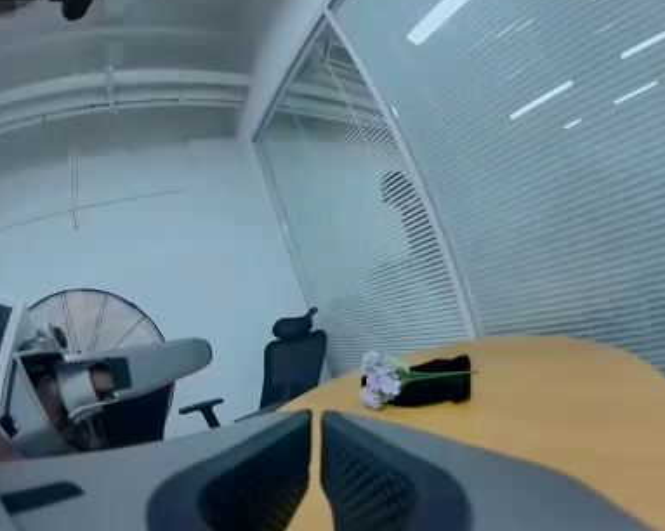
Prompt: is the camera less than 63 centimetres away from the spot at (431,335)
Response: No.

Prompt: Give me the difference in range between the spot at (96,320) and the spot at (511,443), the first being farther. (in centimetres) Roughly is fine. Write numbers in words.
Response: Fifty-four centimetres.

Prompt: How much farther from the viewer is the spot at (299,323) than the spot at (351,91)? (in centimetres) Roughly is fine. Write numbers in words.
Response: Thirty-five centimetres.

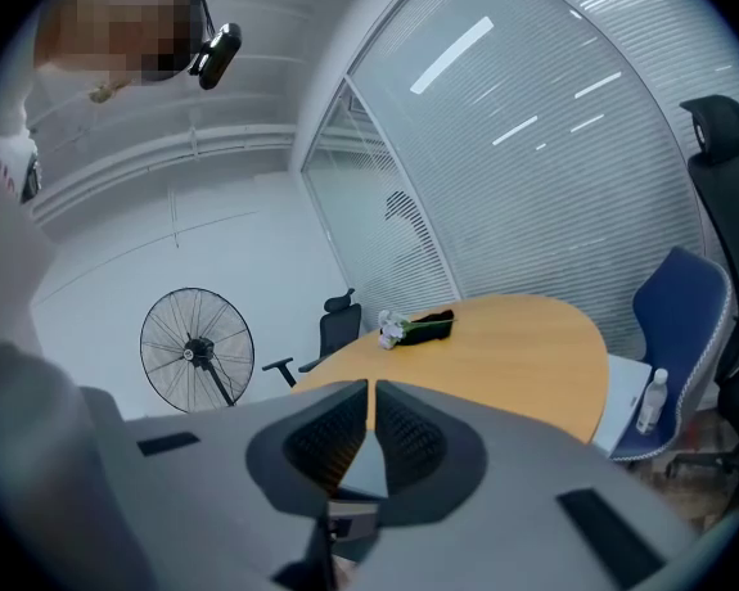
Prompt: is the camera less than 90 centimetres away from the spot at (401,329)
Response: Yes.

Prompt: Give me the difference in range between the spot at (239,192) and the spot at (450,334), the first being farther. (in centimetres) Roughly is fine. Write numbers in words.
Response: One hundred three centimetres.

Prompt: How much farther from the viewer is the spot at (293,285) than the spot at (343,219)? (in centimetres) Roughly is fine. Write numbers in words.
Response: Twenty-three centimetres.

